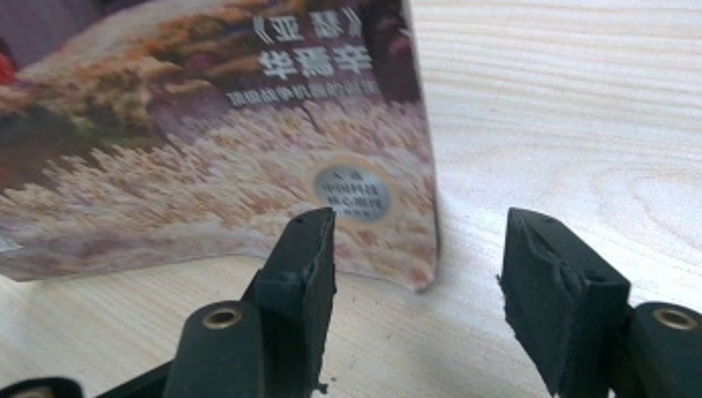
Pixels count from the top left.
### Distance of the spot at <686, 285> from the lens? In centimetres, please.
The spot at <686, 285> sits about 12.7 centimeters away.

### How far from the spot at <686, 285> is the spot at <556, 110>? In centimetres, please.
I'd say 8.5 centimeters.

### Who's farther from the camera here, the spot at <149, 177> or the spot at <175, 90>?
It's the spot at <149, 177>.

